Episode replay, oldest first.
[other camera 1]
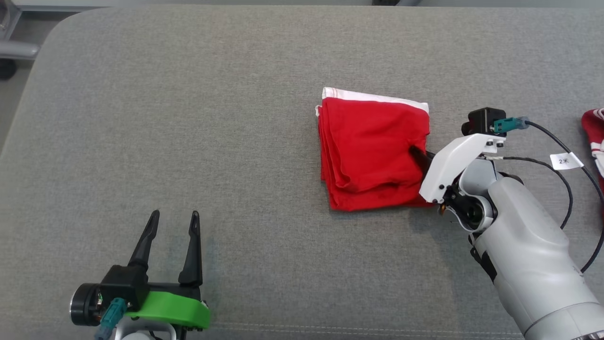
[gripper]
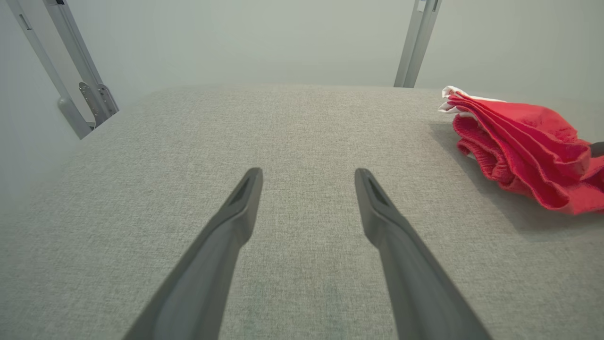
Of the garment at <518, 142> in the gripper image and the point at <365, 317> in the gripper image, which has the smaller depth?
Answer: the point at <365, 317> in the gripper image
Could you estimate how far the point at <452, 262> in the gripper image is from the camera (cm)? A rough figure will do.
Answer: ~16 centimeters
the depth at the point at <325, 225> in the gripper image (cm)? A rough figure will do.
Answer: ~18 centimeters
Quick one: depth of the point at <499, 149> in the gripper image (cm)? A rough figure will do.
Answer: ~20 centimeters
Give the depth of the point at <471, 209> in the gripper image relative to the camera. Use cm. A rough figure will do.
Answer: ~19 centimeters
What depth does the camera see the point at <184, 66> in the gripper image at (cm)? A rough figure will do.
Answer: ~65 centimeters
